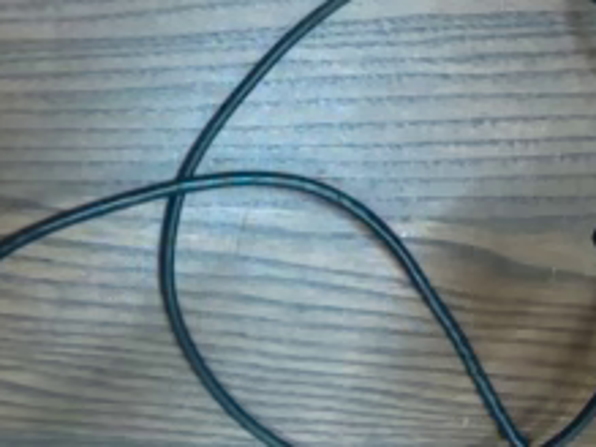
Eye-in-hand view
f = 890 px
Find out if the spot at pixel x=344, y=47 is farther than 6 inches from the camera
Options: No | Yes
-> Yes
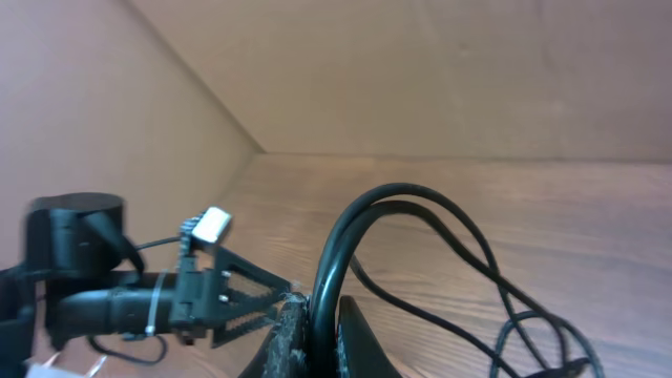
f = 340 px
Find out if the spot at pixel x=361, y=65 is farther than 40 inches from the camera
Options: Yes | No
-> No
